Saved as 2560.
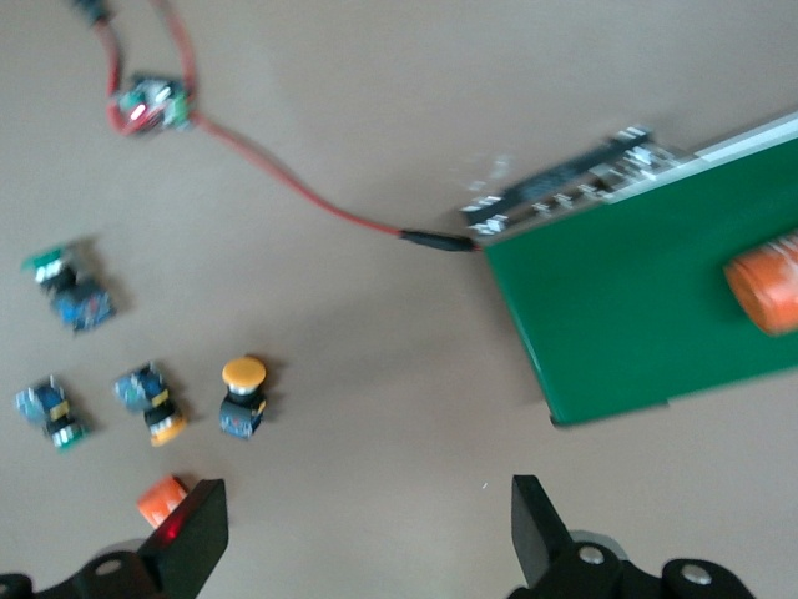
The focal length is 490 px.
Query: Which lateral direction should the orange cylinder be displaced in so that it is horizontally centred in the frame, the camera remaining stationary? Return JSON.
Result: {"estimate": "left"}
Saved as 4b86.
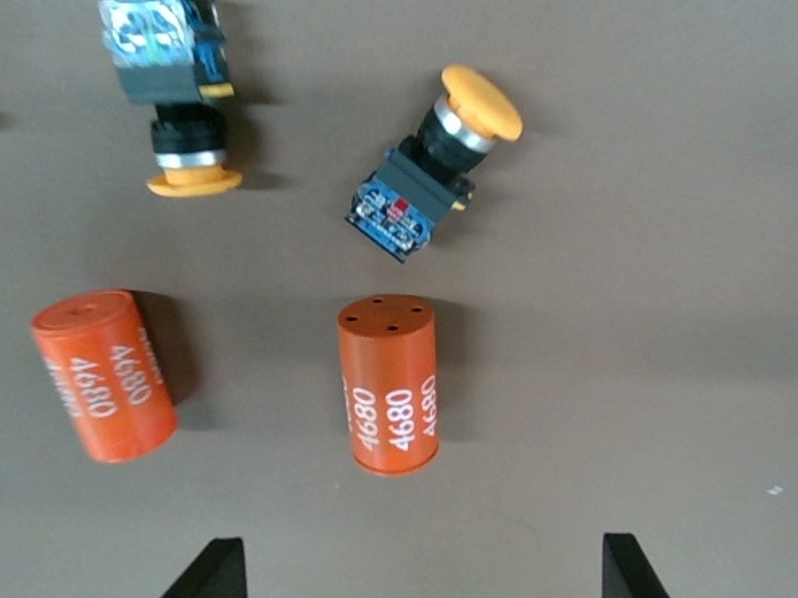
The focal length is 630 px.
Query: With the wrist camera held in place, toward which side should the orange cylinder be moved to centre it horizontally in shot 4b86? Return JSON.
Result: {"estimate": "right"}
